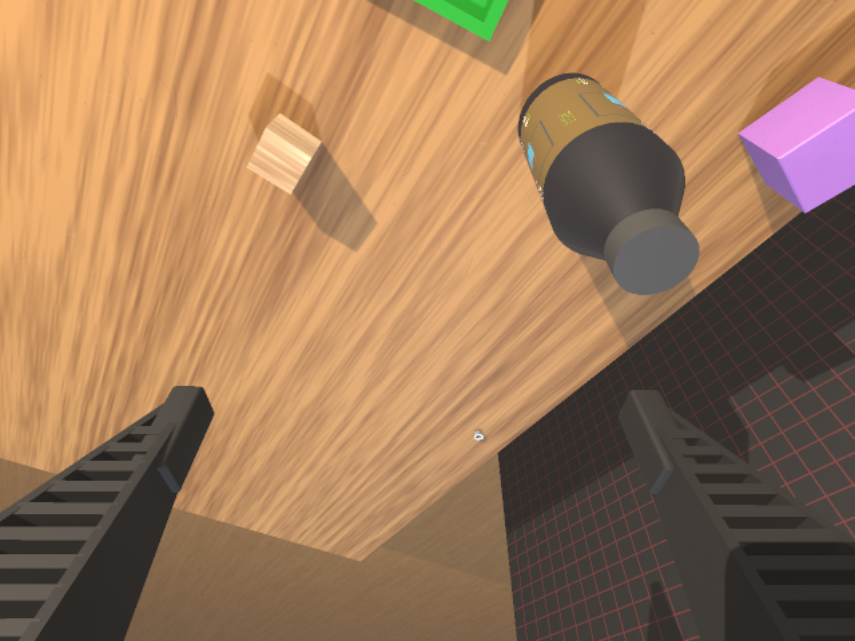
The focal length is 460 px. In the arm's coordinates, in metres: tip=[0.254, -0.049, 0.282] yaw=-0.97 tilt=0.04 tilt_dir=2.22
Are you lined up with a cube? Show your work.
Cube: at (283, 152)
Spot straight below the gripper: (436, 103)
Gap right in the picture ≈ -0.095 m
Gap up in the picture ≈ -0.023 m
Picture right, in the arm's axes = (cos(yaw), sin(yaw)) = (cos(-0.97), sin(-0.97)) = (0.565, -0.825)
Picture up, in the arm's axes = (-sin(yaw), cos(yaw)) = (0.825, 0.565)
Move = gap right × picture right + gap up × picture up = -0.095 × (0.565, -0.825) + (-0.023) × (0.825, 0.565) = (-0.073, 0.065) m
Goal = tip + move = (0.254, -0.049) + (-0.073, 0.065) = (0.181, 0.016) m
Length of the move = √((-0.073)² + 0.065²) = 0.098 m
Lined up (within 0.02 m)? 0.098 ≥ 0.02, so no
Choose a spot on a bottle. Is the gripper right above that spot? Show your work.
Bottle: at (608, 183)
Spot straight below the gripper: (436, 103)
Gap right in the picture ≈ 0.071 m
Gap up in the picture ≈ 0.006 m, after correcting for the viewing angle (in raw pixels, the point is below the landing spot)
Picture right, in the arm's axes = (cos(yaw), sin(yaw)) = (cos(-0.97), sin(-0.97)) = (0.565, -0.825)
Picture up, in the arm's axes = (-sin(yaw), cos(yaw)) = (0.825, 0.565)
Move = gap right × picture right + gap up × picture up = 0.071 × (0.565, -0.825) + 0.006 × (0.825, 0.565) = (0.045, -0.055) m
Goal = tip + move = (0.254, -0.049) + (0.045, -0.055) = (0.299, -0.104) m
Length of the move = √(0.045² + (-0.055)²) = 0.071 m
Lined up (within 0.02 m)? 0.071 ≥ 0.02, so no
